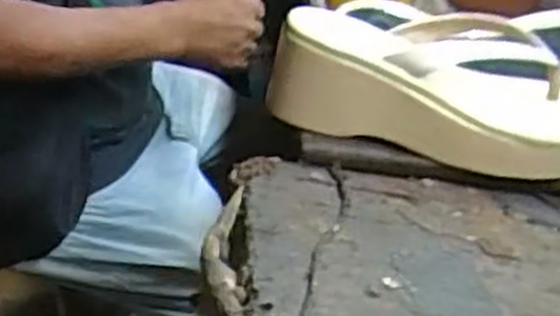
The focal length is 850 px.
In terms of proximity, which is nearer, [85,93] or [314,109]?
[314,109]

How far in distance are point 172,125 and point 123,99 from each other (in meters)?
0.098

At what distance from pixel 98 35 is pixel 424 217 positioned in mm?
430

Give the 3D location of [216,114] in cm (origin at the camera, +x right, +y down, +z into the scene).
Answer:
(-9.1, -6.2, 120.4)

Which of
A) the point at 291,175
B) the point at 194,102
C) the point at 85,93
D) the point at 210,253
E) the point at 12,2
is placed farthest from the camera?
the point at 194,102

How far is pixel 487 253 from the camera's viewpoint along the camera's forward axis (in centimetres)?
56.0

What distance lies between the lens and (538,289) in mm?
534

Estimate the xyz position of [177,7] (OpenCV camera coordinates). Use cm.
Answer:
(-10.9, -15.9, 90.2)

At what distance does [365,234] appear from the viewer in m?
0.557

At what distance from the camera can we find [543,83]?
2.226ft

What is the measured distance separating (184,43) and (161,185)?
0.593 ft

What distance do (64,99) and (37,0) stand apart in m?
0.117

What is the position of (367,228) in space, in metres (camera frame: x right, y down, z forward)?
(0.057, 0.046, 0.566)

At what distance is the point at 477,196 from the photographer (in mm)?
632

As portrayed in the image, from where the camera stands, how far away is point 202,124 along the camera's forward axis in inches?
44.96

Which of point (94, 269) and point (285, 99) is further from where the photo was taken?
point (94, 269)

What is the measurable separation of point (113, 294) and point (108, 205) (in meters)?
0.109

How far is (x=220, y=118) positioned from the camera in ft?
3.970

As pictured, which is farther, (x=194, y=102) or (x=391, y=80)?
(x=194, y=102)

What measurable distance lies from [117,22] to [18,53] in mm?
115

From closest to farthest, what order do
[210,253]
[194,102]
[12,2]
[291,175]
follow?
[210,253] < [291,175] < [12,2] < [194,102]

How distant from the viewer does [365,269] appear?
1.701 ft

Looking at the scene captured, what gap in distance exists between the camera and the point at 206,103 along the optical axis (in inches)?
45.82
